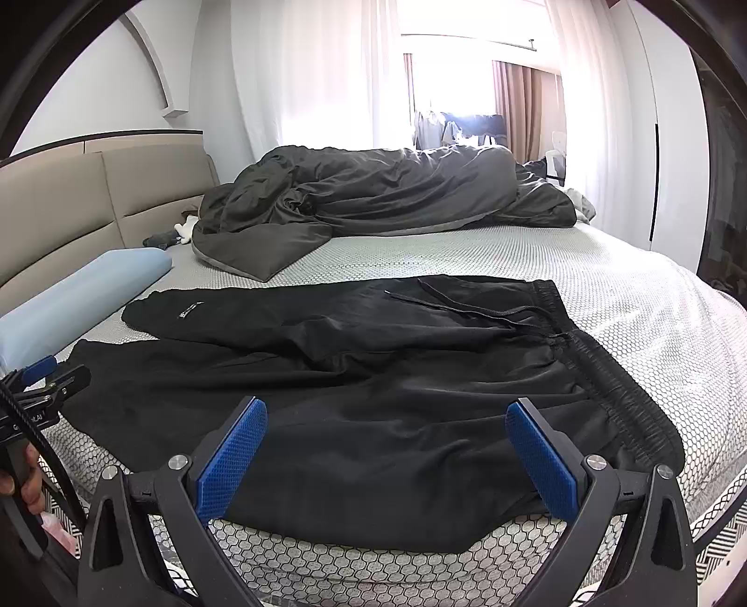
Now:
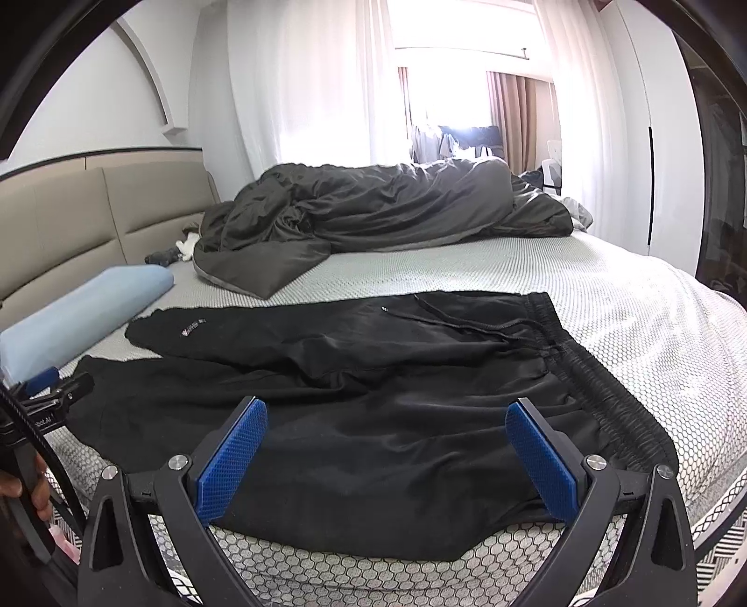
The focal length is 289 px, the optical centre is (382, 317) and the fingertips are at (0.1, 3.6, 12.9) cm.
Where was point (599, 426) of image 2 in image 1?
[607, 416]
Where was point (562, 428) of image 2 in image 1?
[565, 423]
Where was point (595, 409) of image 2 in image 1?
[603, 399]
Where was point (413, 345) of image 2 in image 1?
[417, 329]
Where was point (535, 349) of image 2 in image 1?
[542, 336]
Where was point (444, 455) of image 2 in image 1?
[451, 443]
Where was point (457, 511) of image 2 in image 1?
[465, 502]
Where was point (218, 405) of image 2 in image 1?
[216, 388]
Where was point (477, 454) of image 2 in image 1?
[485, 442]
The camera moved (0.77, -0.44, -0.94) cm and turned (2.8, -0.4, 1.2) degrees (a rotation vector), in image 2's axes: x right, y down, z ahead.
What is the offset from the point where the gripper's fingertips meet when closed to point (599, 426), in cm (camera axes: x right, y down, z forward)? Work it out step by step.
Same point in image 1: (607, 416)
Lens distortion: too large to triangulate
Depth by eye ≈ 17.4 cm
Right of the camera ≈ 17.7 cm
Down from the camera ≈ 9.0 cm
From the fingertips = (right, down, depth) − fingertips = (17.7, 9.0, 17.4) − (0.1, 3.6, 12.9) = (17.6, 5.4, 4.5) cm
Between the fingers? no
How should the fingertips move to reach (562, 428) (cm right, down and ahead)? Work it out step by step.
Same point in image 1: (565, 423)
Lens distortion: too large to triangulate
Depth by eye ≈ 18.7 cm
Right of the camera ≈ 14.5 cm
Down from the camera ≈ 9.0 cm
From the fingertips = (right, down, depth) − fingertips = (14.5, 9.0, 18.7) − (0.1, 3.6, 12.9) = (14.4, 5.4, 5.8) cm
Between the fingers? no
